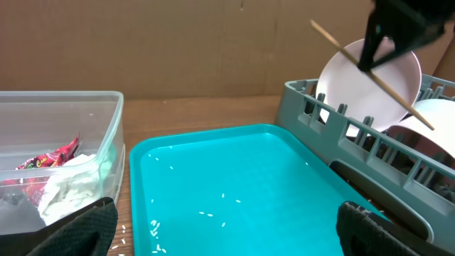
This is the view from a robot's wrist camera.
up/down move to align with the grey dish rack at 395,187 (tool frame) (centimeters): 13 down
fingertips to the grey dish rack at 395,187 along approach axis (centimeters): 17
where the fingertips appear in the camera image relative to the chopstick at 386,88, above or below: below
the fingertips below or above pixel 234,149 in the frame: below
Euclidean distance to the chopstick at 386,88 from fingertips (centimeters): 34
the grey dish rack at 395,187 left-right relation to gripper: right
